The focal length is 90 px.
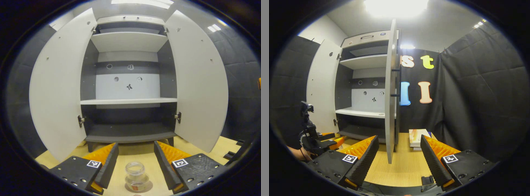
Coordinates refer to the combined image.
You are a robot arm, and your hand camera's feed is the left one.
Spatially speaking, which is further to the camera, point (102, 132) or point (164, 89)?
point (164, 89)

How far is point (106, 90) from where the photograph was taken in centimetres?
65.2

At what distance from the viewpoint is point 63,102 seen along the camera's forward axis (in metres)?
0.241

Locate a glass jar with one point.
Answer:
(138,187)

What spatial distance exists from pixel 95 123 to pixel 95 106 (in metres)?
0.140

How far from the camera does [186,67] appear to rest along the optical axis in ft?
0.985

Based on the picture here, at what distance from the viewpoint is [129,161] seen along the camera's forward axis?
0.336m

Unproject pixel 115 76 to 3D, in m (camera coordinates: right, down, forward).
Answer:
(-0.116, -0.189, 0.648)

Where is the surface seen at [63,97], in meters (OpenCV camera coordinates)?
(-0.241, -0.002, 0.247)

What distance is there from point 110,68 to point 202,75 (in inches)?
24.20

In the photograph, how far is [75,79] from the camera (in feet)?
1.063

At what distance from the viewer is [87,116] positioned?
0.452 m

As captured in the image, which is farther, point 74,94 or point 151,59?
point 151,59

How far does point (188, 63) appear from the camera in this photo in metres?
0.278

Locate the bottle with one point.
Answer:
(135, 176)

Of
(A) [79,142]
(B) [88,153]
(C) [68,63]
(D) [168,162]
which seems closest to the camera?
(D) [168,162]

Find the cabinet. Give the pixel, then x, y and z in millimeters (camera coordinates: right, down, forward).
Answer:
(128, 81), at (-17, -141, 658)

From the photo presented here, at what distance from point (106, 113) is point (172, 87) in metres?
0.505

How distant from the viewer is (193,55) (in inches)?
9.34

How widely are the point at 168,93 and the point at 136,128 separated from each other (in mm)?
334
